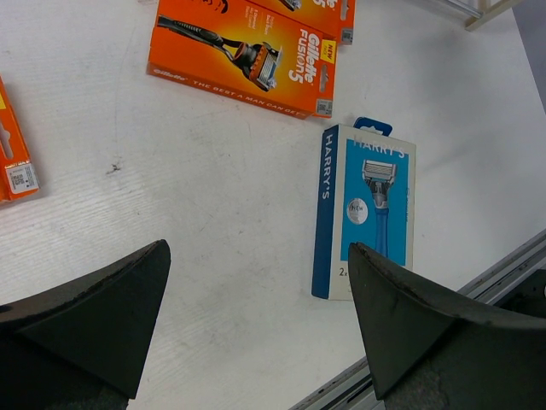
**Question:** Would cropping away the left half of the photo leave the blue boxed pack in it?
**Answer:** yes

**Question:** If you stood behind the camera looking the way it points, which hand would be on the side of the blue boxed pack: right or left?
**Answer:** right

